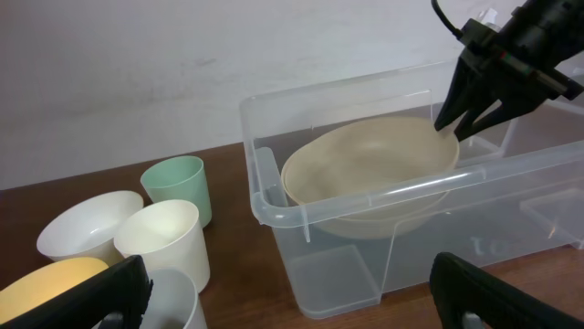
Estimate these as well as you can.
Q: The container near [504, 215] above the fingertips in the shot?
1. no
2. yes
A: 2
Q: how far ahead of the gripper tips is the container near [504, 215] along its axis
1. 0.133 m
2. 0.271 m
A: 1
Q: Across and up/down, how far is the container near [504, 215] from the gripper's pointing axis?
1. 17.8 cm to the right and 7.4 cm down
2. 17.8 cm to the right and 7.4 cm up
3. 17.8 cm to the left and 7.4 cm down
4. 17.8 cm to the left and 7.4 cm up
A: 1
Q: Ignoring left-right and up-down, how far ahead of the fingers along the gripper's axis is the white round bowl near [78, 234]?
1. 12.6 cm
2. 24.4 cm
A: 2
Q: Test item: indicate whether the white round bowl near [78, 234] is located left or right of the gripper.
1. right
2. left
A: 2
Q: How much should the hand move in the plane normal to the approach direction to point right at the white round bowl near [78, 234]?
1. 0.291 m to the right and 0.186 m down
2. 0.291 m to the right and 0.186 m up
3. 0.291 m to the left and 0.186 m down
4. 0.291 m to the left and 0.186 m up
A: 3
